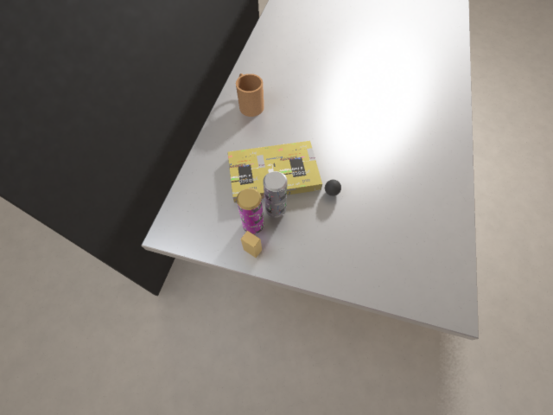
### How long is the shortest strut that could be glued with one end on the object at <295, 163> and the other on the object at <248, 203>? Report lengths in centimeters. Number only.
4

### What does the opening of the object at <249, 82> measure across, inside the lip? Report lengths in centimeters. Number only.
7

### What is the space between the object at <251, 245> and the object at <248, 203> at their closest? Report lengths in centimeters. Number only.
2

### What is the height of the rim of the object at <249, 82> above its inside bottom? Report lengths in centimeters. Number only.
9

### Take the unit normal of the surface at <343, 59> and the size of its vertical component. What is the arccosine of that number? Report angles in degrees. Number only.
0

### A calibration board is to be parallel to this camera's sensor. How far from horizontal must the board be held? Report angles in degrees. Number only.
28

